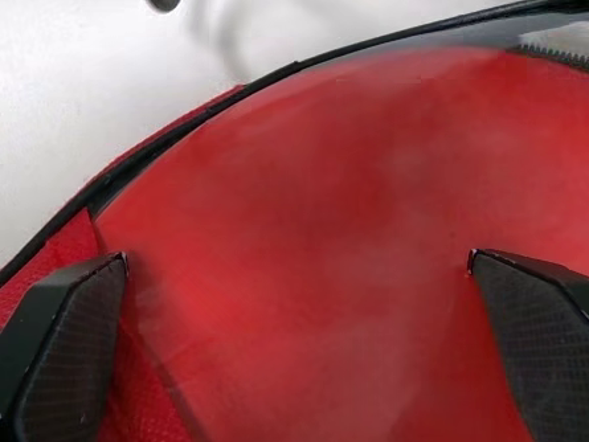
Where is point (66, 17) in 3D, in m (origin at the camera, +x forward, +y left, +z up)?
(0.171, 0.077, 0.069)

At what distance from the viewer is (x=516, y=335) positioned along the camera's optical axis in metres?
0.090

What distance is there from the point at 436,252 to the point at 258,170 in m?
0.040

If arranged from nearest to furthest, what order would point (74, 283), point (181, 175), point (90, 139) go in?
point (74, 283)
point (181, 175)
point (90, 139)

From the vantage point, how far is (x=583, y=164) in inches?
4.75

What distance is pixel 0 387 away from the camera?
5.7cm

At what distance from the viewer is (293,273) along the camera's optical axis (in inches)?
4.06

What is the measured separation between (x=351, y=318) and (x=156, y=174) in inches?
1.97

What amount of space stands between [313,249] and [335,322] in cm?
1.5

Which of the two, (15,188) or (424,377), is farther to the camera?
(15,188)

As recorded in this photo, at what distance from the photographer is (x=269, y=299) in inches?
3.93

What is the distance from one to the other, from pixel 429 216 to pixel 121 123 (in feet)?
0.303

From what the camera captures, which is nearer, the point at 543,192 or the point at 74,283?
the point at 74,283

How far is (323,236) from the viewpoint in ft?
0.353

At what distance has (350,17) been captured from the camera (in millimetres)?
175

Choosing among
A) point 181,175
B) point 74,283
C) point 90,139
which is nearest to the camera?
point 74,283

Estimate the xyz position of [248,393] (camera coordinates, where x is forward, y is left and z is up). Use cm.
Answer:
(9.1, 0.8, -3.0)

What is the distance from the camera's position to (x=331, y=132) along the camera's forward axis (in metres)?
0.118

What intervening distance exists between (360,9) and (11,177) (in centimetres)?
12.2

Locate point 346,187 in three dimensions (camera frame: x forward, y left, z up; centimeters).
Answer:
(11.3, -1.1, 0.7)

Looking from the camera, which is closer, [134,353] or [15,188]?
[134,353]

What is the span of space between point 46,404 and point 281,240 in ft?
0.182

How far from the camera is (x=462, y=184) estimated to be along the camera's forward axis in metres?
0.116
